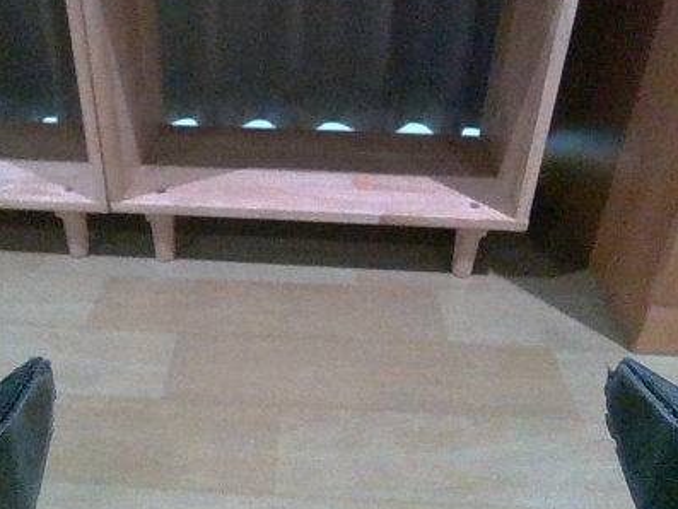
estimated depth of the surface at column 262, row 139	121.7 centimeters
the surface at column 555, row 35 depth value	87.3 centimeters
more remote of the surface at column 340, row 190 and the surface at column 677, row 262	The surface at column 340, row 190
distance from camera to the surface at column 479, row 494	73.5 centimeters
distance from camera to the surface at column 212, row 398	81.5 centimeters
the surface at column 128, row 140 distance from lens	102.8 centimeters
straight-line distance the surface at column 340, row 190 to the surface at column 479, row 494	52.8 centimeters
